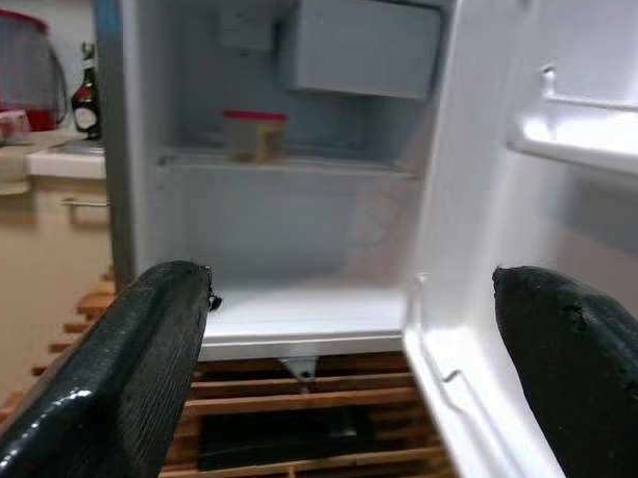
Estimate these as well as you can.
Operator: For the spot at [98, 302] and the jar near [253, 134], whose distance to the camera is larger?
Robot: the spot at [98, 302]
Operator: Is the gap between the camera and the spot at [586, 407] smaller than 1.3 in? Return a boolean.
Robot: false
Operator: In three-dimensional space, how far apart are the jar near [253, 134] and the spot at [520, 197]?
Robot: 12.8 in
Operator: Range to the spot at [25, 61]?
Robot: 35.3 in
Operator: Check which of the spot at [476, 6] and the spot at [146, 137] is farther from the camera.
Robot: the spot at [146, 137]
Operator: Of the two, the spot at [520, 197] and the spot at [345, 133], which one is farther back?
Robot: the spot at [345, 133]
